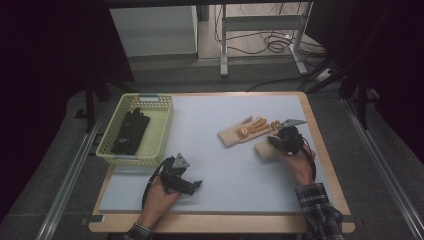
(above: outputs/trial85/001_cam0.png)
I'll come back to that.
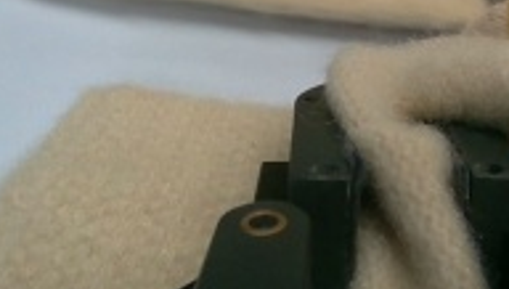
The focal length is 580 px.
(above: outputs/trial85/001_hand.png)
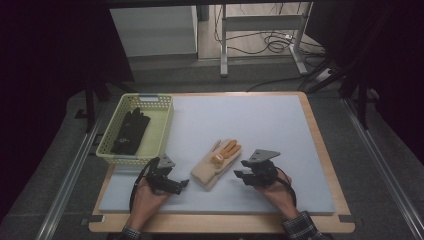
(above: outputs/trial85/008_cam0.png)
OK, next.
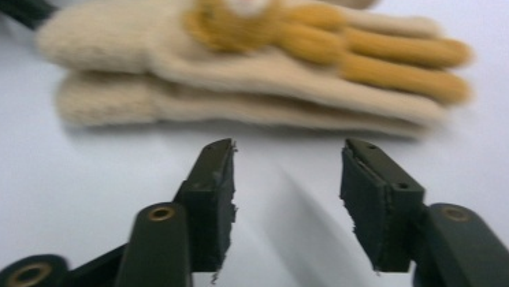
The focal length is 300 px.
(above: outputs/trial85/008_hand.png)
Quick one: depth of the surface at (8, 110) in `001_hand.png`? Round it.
The depth is 16 cm.
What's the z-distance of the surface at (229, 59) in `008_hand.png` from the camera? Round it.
Depth: 13 cm.
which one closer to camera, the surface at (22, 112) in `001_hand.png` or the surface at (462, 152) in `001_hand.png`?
Should be the surface at (462, 152) in `001_hand.png`.
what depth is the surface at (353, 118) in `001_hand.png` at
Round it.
It's roughly 9 cm from the lens.
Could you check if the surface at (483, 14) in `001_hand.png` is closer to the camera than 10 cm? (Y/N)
N
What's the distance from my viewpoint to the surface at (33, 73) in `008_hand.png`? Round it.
Roughly 19 cm from the viewpoint.
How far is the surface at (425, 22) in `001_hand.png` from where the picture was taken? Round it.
16 cm from the camera.
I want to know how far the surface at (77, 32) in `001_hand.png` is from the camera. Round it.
Close to 17 cm.
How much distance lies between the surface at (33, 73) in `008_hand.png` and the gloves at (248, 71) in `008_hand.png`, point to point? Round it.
15 cm or so.
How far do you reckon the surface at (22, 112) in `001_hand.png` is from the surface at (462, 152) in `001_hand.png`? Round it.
Around 12 cm, point to point.
